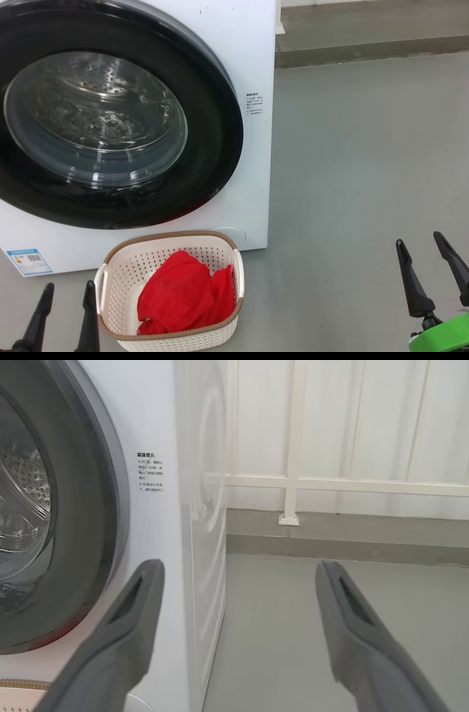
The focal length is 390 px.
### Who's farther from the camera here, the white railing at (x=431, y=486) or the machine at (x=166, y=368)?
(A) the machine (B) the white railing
(B) the white railing

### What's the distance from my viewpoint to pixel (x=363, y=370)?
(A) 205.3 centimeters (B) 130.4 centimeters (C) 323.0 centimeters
(B) 130.4 centimeters

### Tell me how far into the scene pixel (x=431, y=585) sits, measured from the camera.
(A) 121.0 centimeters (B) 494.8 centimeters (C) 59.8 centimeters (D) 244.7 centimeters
(A) 121.0 centimeters

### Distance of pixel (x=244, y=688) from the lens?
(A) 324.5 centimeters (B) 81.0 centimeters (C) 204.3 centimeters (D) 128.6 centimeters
(B) 81.0 centimeters

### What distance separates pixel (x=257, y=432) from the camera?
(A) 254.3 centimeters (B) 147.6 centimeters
(B) 147.6 centimeters

